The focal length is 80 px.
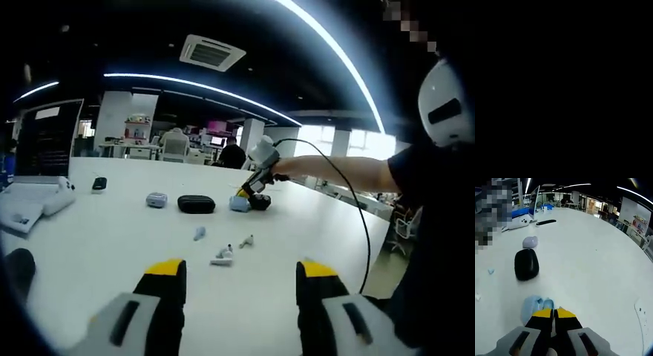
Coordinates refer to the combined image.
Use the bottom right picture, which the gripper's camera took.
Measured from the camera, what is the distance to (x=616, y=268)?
0.670 feet

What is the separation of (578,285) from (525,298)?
110 millimetres

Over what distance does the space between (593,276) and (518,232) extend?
0.382 metres

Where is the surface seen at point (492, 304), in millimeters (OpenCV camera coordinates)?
(-154, 81, 101)

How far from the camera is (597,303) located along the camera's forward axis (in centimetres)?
13.4

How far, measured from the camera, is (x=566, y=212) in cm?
71.1

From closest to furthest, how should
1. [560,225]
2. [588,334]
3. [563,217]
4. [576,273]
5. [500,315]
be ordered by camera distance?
[588,334], [500,315], [576,273], [560,225], [563,217]

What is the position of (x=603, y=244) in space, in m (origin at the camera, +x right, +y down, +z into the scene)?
(0.163, -0.091, 0.283)

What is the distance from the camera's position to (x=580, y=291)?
0.490 feet

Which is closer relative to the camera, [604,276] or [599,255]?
[604,276]

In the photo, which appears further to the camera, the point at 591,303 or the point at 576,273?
the point at 576,273

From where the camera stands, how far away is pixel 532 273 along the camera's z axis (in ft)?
0.474

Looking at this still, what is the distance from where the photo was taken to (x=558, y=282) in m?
0.158

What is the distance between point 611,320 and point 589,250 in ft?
0.679

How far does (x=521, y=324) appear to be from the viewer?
0.092m

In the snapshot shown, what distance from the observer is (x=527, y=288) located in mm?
142

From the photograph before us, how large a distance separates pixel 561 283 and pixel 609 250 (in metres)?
0.234
